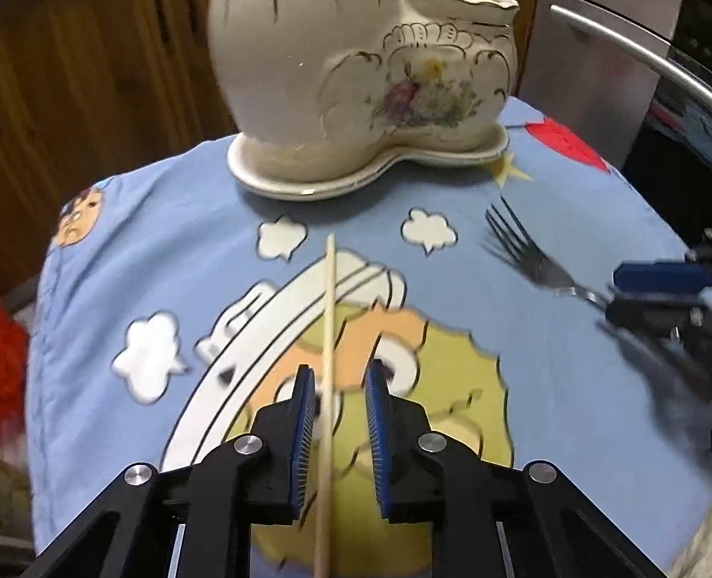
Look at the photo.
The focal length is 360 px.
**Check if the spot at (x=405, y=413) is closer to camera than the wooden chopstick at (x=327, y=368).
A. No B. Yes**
B

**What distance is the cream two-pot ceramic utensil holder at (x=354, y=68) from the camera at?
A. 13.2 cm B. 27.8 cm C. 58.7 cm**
A

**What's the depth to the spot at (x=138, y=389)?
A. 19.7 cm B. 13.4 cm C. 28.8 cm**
B

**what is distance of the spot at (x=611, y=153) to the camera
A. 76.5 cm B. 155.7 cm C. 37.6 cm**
C

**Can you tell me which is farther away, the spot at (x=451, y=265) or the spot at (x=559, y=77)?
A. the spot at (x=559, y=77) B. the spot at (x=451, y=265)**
A

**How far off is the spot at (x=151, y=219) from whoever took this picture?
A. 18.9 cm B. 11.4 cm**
A

